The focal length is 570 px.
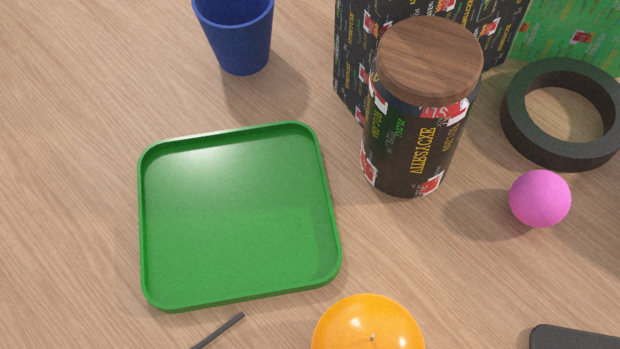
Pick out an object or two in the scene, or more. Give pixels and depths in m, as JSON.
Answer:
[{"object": "ball", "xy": [540, 198], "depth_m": 0.428}, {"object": "tray", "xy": [234, 217], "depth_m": 0.467}, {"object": "jar", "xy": [418, 103], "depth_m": 0.361}]

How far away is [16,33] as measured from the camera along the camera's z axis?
57.3 cm

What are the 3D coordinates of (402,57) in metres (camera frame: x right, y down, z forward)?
(0.059, -0.075, 0.367)

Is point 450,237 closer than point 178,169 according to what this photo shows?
Yes

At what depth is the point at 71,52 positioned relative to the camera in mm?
560

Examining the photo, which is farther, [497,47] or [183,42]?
[183,42]

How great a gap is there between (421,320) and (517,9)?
26.7 cm

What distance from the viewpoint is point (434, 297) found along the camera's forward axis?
43.6 cm

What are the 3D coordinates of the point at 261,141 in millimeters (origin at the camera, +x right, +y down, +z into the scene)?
(-43, -29, 503)

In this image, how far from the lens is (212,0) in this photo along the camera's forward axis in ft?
1.692

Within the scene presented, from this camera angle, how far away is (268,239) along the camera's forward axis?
1.501 feet

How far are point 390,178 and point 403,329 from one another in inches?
5.07

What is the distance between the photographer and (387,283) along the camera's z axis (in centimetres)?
44.2

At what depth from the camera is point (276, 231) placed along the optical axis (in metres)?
0.461

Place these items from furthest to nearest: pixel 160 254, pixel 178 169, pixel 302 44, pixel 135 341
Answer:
1. pixel 302 44
2. pixel 178 169
3. pixel 160 254
4. pixel 135 341

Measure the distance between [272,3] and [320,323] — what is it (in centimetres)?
26.8

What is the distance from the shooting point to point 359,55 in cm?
44.4

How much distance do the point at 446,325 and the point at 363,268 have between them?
75mm
